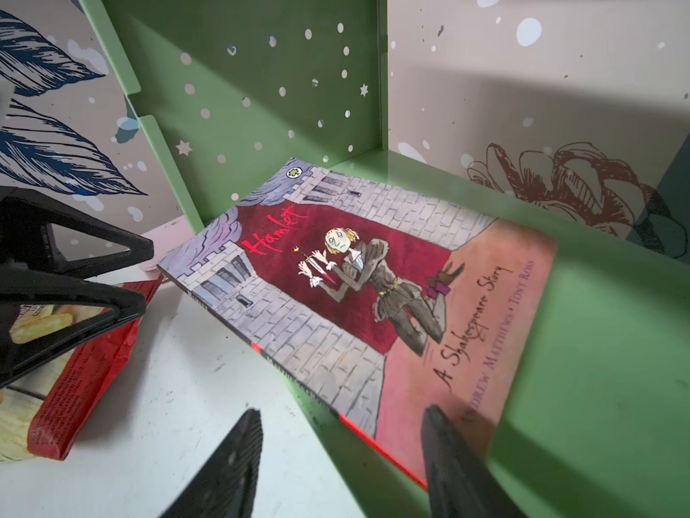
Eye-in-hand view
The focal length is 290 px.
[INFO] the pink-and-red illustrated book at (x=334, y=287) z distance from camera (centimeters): 15.5
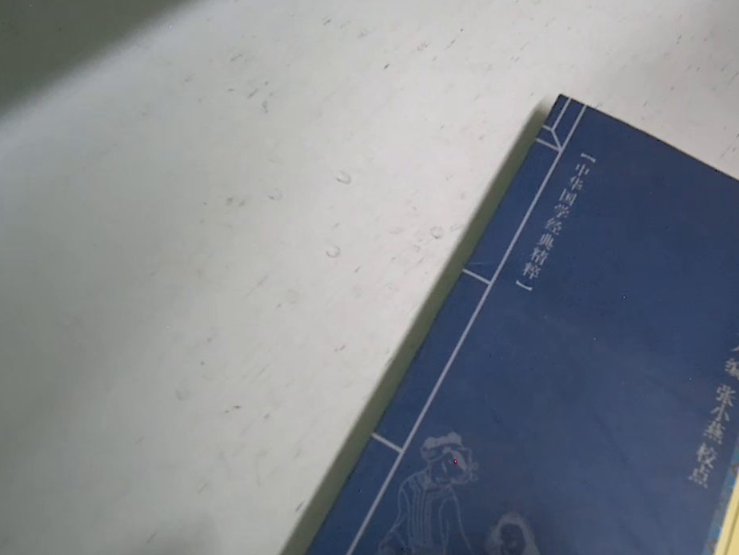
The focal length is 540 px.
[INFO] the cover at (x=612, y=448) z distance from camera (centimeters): 12.3
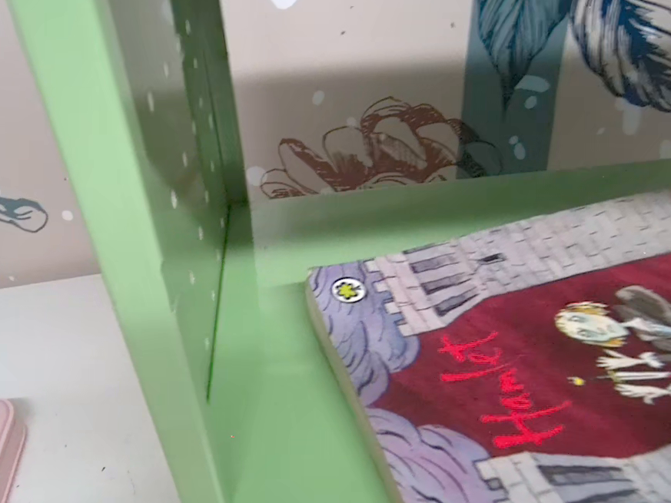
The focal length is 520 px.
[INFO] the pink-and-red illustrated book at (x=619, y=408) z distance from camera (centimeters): 17.8
